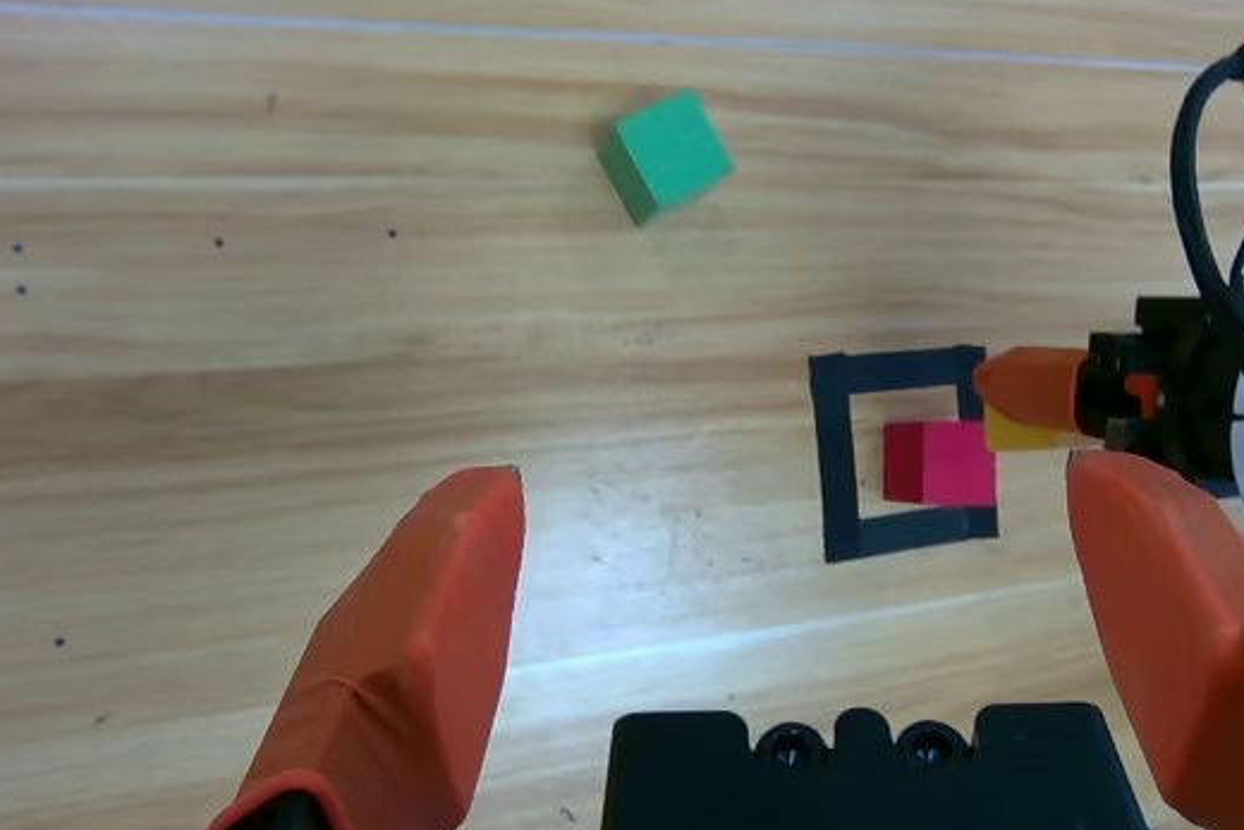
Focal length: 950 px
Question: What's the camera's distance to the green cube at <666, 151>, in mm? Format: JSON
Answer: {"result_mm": 400}

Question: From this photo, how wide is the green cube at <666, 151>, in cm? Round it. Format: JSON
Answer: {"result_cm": 5}

